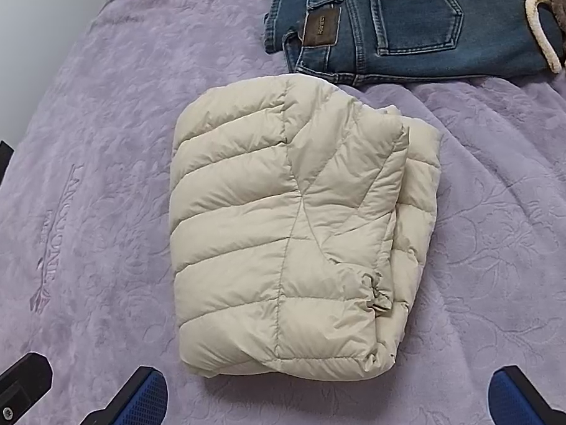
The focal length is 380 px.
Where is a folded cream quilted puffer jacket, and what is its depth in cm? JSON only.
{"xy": [300, 235], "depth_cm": 28.6}
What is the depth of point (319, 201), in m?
0.295
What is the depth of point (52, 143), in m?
0.570
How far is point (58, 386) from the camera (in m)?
0.372
